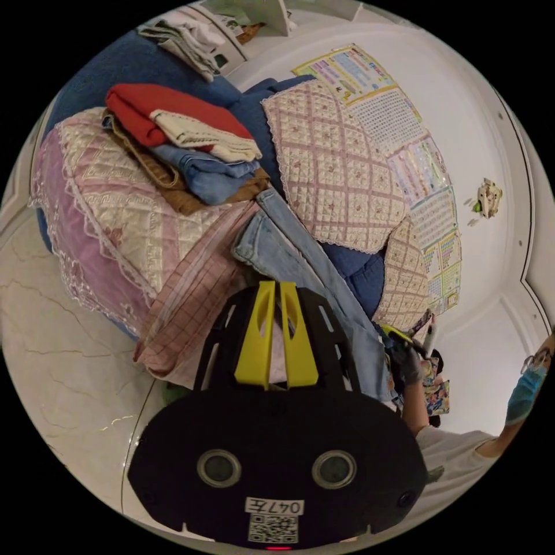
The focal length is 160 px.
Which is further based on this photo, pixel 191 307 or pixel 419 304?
pixel 419 304

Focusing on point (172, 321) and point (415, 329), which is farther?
point (415, 329)

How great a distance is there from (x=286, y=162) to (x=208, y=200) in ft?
2.153

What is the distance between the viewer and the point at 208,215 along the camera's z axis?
0.325 m

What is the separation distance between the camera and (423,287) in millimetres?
1320

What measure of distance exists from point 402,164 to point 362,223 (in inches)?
40.42

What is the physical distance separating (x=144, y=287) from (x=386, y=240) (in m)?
1.412

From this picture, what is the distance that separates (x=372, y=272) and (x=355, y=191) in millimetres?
645

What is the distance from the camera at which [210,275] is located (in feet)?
0.874

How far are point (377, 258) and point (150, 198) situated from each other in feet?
4.575

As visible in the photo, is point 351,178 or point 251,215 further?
point 351,178

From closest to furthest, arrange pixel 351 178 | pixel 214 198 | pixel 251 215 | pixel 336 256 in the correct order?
pixel 214 198, pixel 251 215, pixel 351 178, pixel 336 256

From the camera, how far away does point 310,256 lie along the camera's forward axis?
2.185 ft

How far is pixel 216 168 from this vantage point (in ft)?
0.870

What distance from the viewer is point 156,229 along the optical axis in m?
0.221

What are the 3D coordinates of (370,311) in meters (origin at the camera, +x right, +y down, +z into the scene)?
(0.832, 0.267, 1.331)

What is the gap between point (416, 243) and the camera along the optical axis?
1138 mm

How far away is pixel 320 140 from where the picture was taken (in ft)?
2.289

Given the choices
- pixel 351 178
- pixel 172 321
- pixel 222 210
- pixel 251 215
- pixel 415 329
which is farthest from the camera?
pixel 415 329

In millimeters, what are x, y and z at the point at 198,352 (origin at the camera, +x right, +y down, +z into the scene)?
(-132, 116, 233)

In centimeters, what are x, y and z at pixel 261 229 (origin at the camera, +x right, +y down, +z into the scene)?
(-4.7, -14.2, 42.9)

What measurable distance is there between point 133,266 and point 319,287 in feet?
1.832

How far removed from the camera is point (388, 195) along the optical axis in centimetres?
89.5
